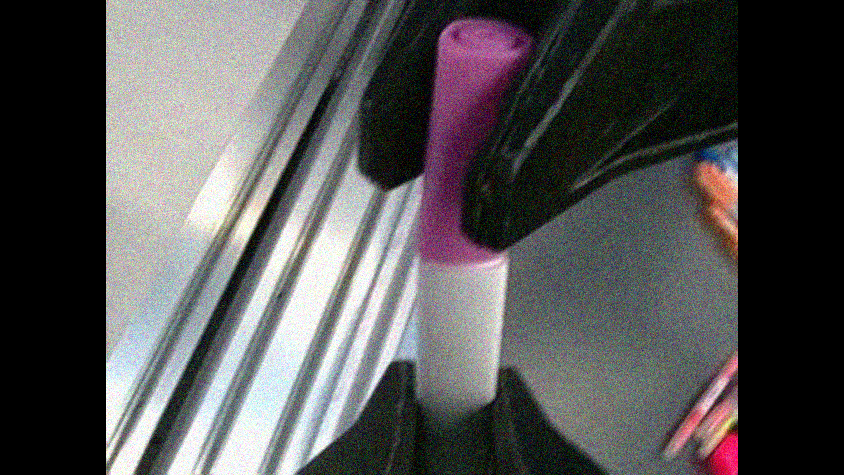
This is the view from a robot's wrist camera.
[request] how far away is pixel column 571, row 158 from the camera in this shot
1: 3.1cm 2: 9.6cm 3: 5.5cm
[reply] 2
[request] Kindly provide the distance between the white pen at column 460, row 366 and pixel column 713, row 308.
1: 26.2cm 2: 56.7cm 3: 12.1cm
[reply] 2
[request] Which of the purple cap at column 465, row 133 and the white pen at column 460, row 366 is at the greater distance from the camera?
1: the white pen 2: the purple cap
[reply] 1
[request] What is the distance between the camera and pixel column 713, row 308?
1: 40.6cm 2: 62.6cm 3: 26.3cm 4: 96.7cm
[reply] 2
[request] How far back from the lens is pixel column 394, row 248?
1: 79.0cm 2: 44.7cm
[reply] 2
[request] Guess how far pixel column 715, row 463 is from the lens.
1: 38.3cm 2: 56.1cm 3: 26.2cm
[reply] 2
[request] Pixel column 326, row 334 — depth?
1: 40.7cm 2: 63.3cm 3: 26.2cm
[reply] 1
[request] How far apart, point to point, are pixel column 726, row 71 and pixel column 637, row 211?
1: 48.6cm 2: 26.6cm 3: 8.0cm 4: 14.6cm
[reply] 1
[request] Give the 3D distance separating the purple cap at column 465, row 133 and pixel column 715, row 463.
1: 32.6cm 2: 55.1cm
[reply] 2
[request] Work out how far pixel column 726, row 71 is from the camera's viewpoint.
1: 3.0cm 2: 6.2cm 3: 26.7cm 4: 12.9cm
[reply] 4
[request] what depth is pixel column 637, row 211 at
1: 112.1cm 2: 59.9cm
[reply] 2
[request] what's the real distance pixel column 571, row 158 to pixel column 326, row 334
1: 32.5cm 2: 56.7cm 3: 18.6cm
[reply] 1
